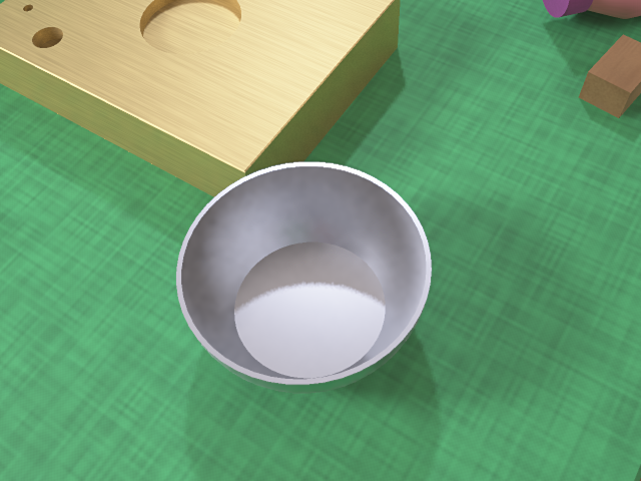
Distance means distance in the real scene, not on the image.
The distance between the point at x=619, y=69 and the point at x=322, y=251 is 16.1 centimetres.
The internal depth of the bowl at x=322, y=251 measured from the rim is 3.4 centimetres.
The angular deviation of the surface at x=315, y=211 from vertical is 27°.
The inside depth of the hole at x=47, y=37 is 0.7 centimetres.
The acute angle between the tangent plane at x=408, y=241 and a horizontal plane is 76°.
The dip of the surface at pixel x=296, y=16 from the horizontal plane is 0°.
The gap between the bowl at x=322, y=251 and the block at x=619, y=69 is 12.5 centimetres.
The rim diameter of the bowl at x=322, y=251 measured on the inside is 8.5 centimetres.
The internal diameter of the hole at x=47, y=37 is 1.4 centimetres.
